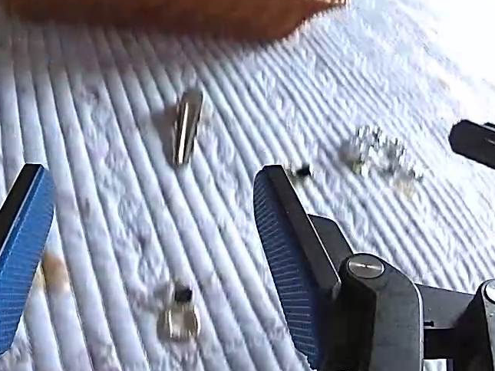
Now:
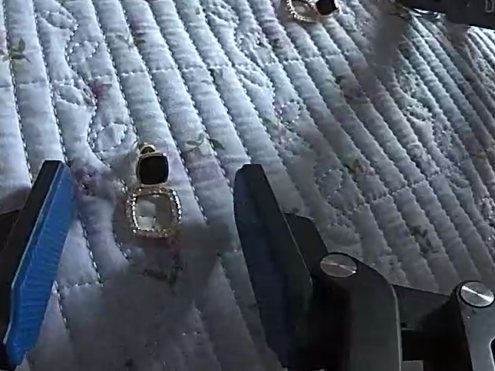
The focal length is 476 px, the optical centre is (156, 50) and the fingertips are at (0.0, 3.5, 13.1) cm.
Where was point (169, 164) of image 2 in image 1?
[192, 292]
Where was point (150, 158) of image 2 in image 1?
[180, 290]
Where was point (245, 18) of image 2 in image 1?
[243, 183]
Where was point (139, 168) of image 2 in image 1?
[174, 295]
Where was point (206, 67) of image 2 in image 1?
[215, 223]
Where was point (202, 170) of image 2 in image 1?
[212, 295]
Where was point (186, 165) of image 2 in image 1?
[202, 292]
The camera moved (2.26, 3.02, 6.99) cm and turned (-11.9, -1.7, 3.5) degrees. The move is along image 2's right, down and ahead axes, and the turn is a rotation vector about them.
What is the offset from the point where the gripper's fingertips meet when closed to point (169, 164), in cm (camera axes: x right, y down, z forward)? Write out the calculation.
Same point in image 1: (192, 292)
Lens distortion: too large to triangulate
Depth ≈ 13.7 cm
Right of the camera = (x - centre x) * depth / focal length = (169 - 156) * 13.7 / 476 = 0.4 cm
Down from the camera = (y - centre y) * depth / focal length = (164 - 50) * 13.7 / 476 = 3.3 cm
From the fingertips = (right, down, depth) - fingertips = (0.4, 3.3, 13.7) - (0.0, 3.5, 13.1) = (0.4, -0.2, 0.6) cm
Between the fingers? maybe
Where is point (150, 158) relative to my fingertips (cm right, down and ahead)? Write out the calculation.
Same point in image 1: (180, 290)
Lens distortion: too large to triangulate
Depth ≈ 12.7 cm
Right of the camera = (x - centre x) * depth / focal length = (150 - 156) * 12.7 / 476 = -0.2 cm
Down from the camera = (y - centre y) * depth / focal length = (158 - 50) * 12.7 / 476 = 2.9 cm
From the fingertips = (right, down, depth) - fingertips = (-0.2, 2.9, 12.7) - (0.0, 3.5, 13.1) = (-0.2, -0.6, -0.4) cm
Between the fingers? yes
